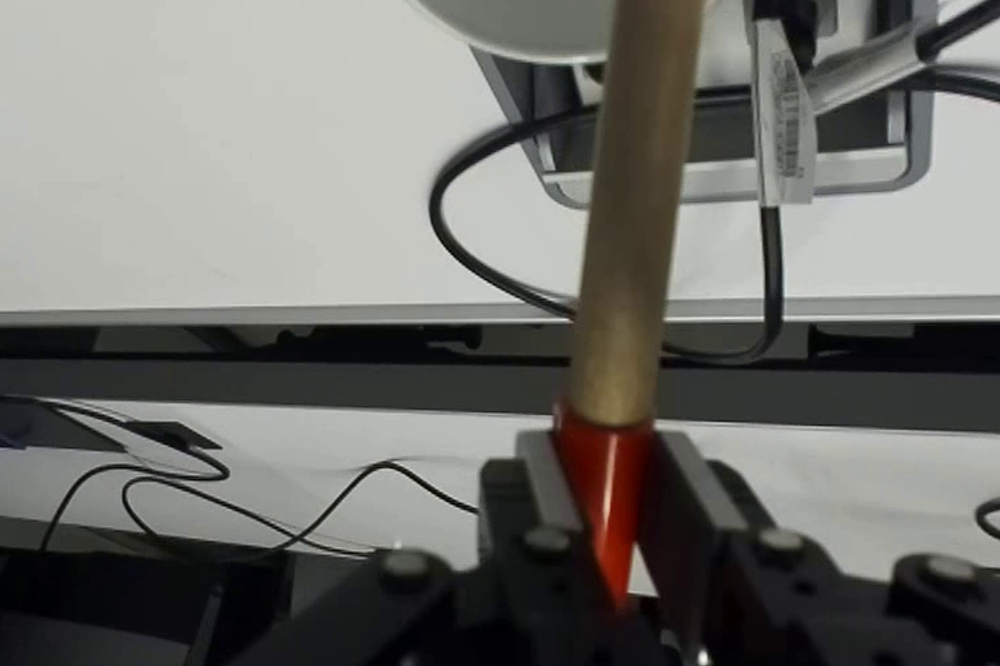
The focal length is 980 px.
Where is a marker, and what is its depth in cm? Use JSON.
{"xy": [632, 224], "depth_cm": 15.2}
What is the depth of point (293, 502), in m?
1.206
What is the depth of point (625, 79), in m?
0.151
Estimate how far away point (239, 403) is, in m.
0.872
